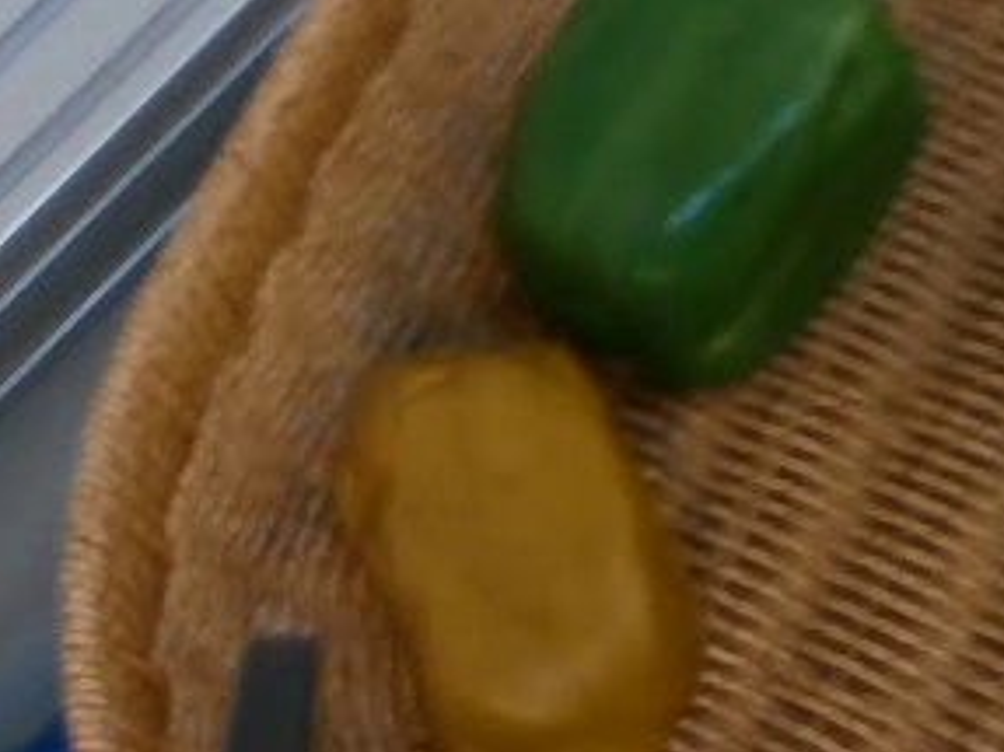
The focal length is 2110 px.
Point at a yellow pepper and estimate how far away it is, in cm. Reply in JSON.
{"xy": [508, 533], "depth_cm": 37.7}
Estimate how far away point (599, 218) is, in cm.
39.2
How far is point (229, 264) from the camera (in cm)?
40.5
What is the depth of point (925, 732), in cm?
39.4
